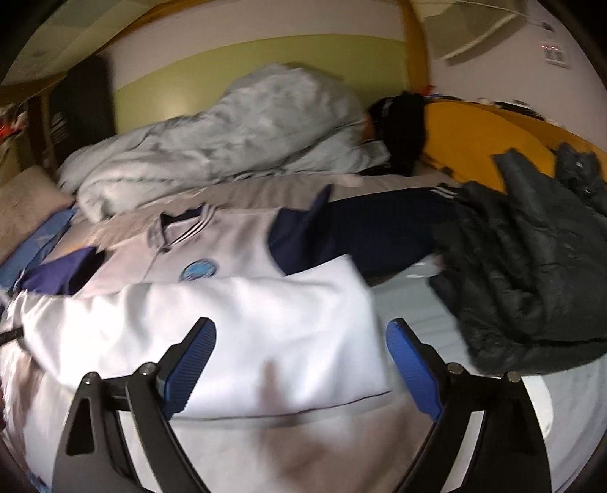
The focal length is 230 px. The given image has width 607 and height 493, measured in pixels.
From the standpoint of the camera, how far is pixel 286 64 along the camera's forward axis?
0.725 meters

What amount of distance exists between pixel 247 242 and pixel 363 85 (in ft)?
3.058

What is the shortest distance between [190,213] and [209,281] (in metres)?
0.311

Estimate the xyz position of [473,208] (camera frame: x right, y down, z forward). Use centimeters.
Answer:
(17.7, -4.9, 18.8)

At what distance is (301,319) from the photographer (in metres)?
0.186

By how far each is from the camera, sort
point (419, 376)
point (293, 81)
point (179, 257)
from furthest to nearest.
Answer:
point (293, 81)
point (179, 257)
point (419, 376)

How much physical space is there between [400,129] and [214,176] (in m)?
0.613

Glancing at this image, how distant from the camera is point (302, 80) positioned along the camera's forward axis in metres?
0.498

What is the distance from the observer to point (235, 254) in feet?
1.107

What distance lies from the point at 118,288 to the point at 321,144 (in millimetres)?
578

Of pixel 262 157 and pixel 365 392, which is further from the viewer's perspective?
pixel 262 157

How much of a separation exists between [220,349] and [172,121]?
2.826ft

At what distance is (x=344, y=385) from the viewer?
0.490 feet

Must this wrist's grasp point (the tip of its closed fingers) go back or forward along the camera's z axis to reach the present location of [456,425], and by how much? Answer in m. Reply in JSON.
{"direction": "back", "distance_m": 0.087}

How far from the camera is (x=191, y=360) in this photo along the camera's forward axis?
81 mm

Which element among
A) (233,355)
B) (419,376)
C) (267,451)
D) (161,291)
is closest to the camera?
(419,376)

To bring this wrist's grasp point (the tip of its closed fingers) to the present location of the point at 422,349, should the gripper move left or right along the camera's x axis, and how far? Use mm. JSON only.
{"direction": "right", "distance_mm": 48}

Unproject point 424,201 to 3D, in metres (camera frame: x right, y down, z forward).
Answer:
(0.235, -0.104, 0.392)

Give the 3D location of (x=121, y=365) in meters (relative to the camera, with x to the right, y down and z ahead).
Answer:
(-0.194, 0.118, 0.173)

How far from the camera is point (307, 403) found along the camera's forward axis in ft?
0.464

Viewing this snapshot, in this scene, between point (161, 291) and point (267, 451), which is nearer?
point (267, 451)

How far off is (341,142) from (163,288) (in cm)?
54.0

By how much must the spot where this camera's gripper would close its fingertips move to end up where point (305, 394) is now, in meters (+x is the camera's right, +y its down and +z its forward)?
(0.002, 0.062, 0.016)

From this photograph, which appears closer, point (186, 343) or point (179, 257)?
point (186, 343)

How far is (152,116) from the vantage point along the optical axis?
0.750 m

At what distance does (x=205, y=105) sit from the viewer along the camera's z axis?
781mm

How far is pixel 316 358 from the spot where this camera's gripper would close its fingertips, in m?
0.050
